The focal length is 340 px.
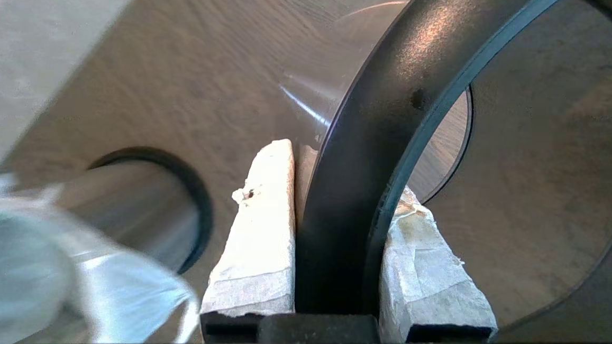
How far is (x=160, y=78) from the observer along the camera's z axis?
1.859 feet

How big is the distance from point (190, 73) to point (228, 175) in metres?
0.185

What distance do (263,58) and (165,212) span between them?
303 millimetres

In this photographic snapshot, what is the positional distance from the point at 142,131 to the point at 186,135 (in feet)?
0.245

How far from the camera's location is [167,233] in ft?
1.676

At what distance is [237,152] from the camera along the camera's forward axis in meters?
0.598

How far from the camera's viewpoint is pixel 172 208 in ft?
1.767

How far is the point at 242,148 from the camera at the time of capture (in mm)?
598

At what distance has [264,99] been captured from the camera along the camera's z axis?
595mm

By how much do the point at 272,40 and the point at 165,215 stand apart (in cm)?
34.0

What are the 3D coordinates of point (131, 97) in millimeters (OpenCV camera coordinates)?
(-293, -125, 563)

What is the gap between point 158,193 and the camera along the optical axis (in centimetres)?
52.4

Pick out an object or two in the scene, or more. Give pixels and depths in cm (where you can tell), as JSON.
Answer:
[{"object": "steel bin", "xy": [136, 206], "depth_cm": 46.7}, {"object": "black ring", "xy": [380, 101]}]

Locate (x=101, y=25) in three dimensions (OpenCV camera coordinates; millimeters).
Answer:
(-333, -239, 541)

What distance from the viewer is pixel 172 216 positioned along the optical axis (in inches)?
20.97
